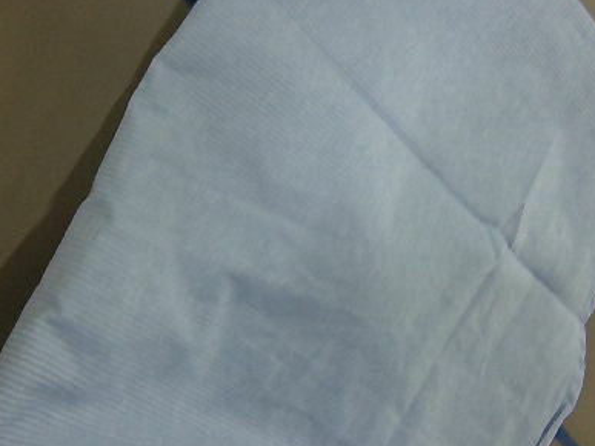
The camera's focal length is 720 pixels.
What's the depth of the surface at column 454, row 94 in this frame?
0.403 m, roughly.
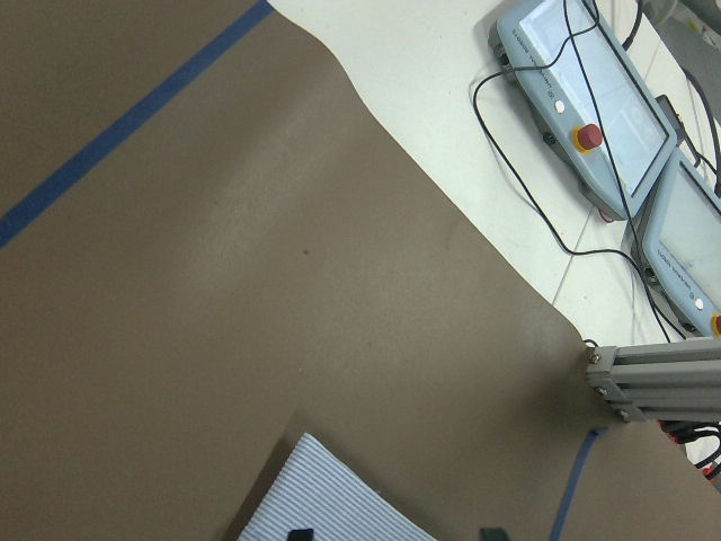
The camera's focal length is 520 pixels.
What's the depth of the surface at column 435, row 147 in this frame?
0.553 m, roughly.
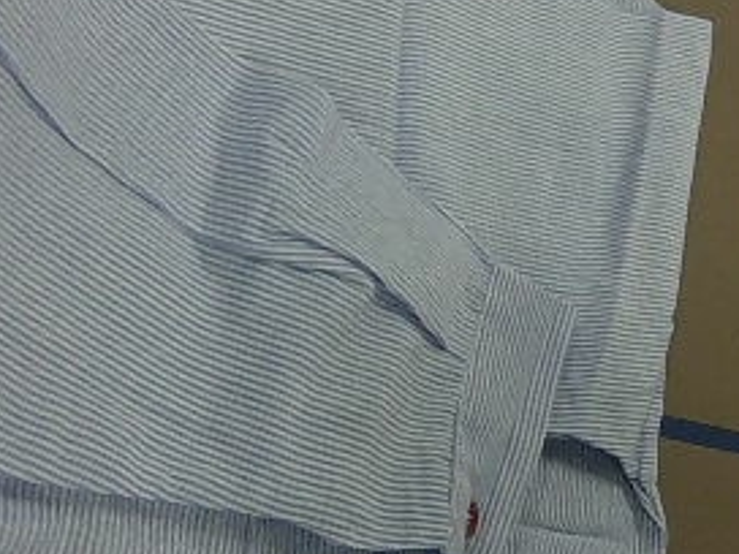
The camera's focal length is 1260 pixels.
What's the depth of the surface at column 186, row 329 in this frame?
0.403 m, roughly.
